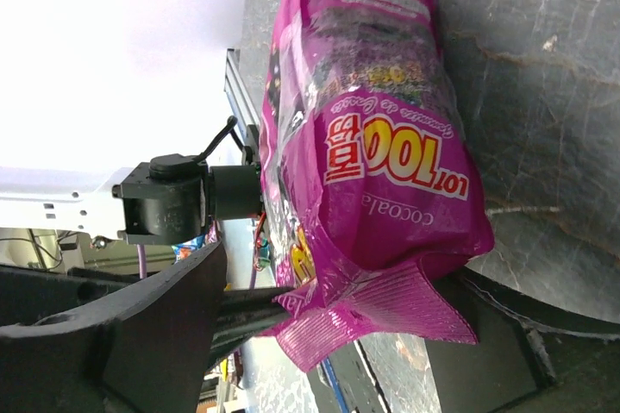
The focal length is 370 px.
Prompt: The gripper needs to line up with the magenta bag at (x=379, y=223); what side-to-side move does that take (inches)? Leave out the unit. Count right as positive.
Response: 0.7

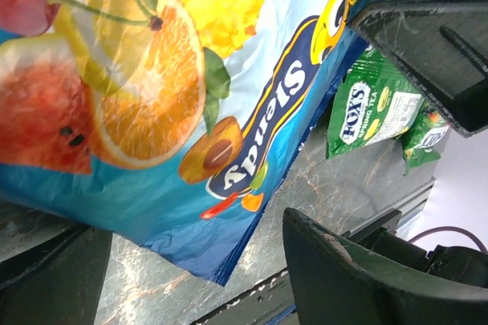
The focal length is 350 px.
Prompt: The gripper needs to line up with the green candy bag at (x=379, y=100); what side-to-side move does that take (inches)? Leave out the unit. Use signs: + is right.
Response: 5.2

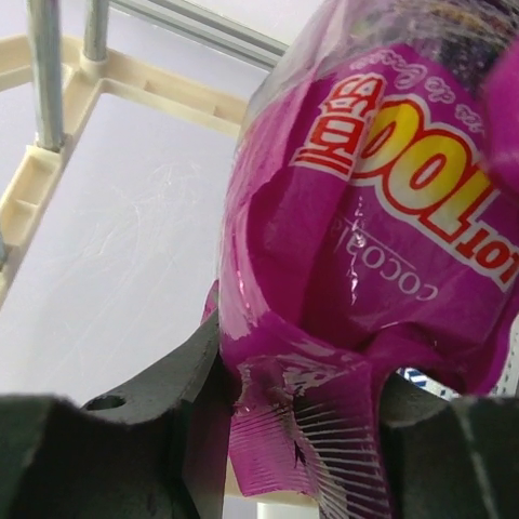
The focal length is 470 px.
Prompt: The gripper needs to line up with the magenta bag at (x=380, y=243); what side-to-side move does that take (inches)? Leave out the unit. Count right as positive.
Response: 0.8

